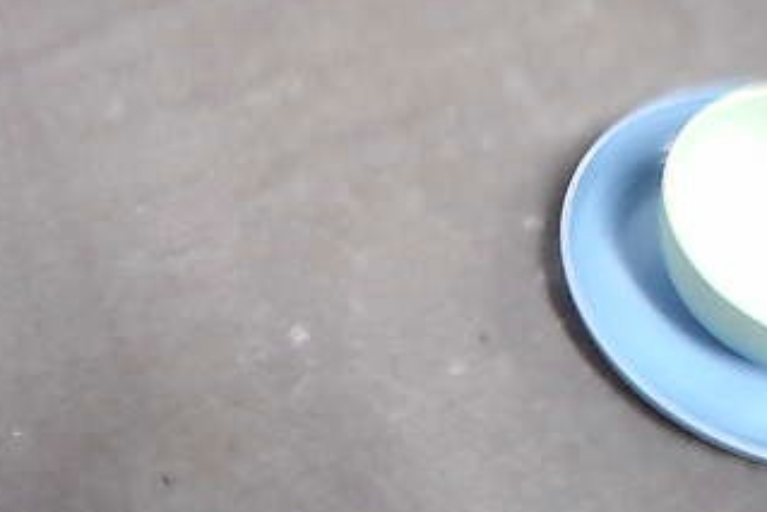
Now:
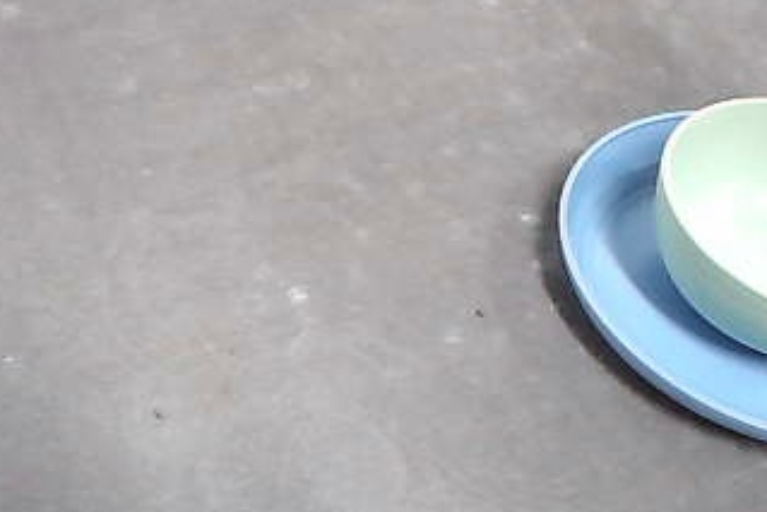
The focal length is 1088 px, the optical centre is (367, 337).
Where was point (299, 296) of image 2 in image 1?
[300, 336]
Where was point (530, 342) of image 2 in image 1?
[535, 367]
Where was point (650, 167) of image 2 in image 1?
[656, 161]
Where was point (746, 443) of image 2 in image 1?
[757, 465]
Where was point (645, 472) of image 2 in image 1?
[653, 502]
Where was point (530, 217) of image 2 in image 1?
[533, 221]
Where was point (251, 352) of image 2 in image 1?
[254, 403]
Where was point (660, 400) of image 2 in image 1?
[669, 420]
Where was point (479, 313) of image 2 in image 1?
[483, 338]
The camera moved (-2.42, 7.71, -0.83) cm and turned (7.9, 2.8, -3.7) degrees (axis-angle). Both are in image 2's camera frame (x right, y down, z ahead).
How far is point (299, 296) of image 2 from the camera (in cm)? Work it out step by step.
In image 1: (300, 336)
Lens distortion: small
Without the rotation = (300, 336) rotated by (-7.9, -2.8, 3.7) degrees = (241, 481)
Disparity in y = 481 - 296 = 185 px
Pixels from centre = 481 - 337 = 144 px
Depth = (focal length * move down - pixels from centre * move ahead) / disparity = (1088 * 7.71 - 144 * (-0.83)) / 185 = (8388.48 - (-119.52)) / 185 = 8508 / 185 = 46.0 cm
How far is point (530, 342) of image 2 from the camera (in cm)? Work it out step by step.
In image 1: (535, 367)
Lens distortion: small
Without the rotation = (535, 367) rotated by (-7.9, -2.8, 3.7) degrees = (476, 527)
Disparity in y = 527 - 342 = 185 px
Pixels from centre = 527 - 337 = 190 px
Depth = (focal length * move down - pixels from centre * move ahead) / disparity = (1088 * 7.71 - 190 * (-0.83)) / 185 = (8388.48 - (-157.7)) / 185 = 8546.18 / 185 = 46.2 cm
